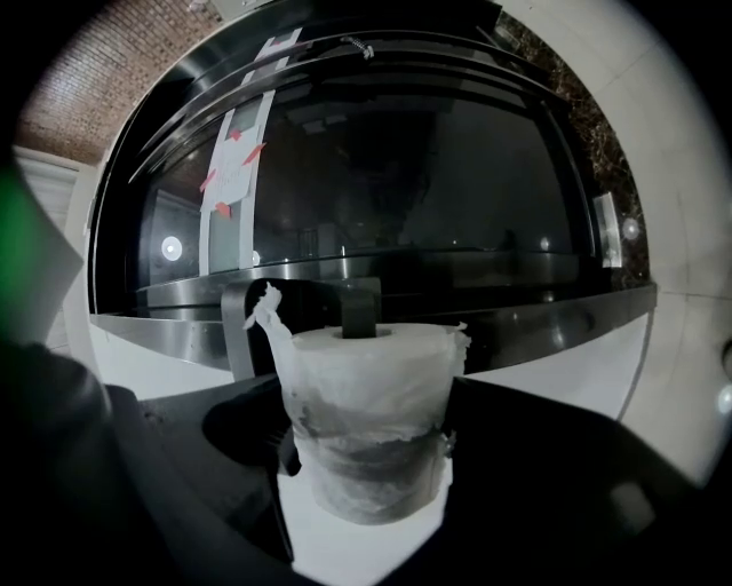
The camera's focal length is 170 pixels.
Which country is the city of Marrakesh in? Morocco
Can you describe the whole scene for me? I'm looking through a round, wide-angle view at a torn white paper roll close in front of me. Behind it is a large, dark, glossy panel with metal edges and a paper note stuck on it. There is pale tiled floor on the right and a brick-patterned surface in the upper left.
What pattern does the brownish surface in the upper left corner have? A brick-like pattern
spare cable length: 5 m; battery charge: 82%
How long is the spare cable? The spare cable is 5 m long.
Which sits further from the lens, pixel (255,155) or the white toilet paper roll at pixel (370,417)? Pixel (255,155)
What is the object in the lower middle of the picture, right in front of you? A roll of white paper
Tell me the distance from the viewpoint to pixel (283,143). 15.3 inches
